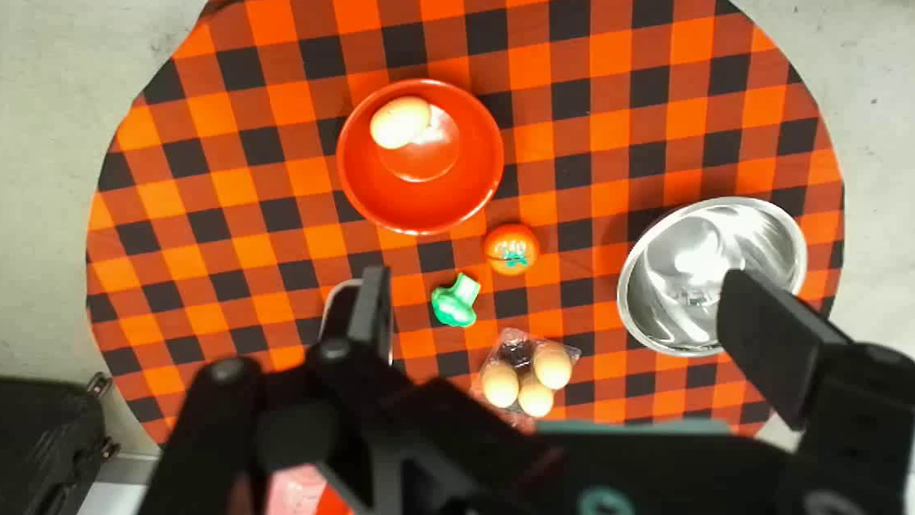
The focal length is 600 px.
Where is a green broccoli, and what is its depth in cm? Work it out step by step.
Position in the image: (455, 301)
Edges: (451, 326), (456, 277)
Span in pixels = sqrt((456 - 451)^2 + (326 - 277)^2) = 49 px
True span: about 5.7 cm
Depth = focal length * true span / span in pixels = 600 * 5.7 / 49 = 69.8 cm
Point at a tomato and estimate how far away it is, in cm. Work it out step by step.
Position in the image: (510, 248)
Edges: (484, 249), (539, 249)
Span in pixels = 539 - 484 = 55 px
True span: about 6.0 cm
Depth = focal length * true span / span in pixels = 600 * 6.0 / 55 = 65.5 cm
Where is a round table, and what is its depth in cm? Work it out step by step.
Position in the image: (243, 172)
Edges: (97, 188), (840, 176)
Span in pixels = sqrt((840 - 97)^2 + (188 - 176)^2) = 743 px
True span: about 81.2 cm
Depth = focal length * true span / span in pixels = 600 * 81.2 / 743 = 65.6 cm
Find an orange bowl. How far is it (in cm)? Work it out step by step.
Position in the image: (439, 197)
Edges: (347, 198), (491, 114)
Span in pixels = sqrt((491 - 347)^2 + (198 - 114)^2) = 167 px
True span: about 16.5 cm
Depth = focal length * true span / span in pixels = 600 * 16.5 / 167 = 59.3 cm
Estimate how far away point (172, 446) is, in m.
0.089
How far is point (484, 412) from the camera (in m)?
0.092
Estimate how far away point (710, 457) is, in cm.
9.2
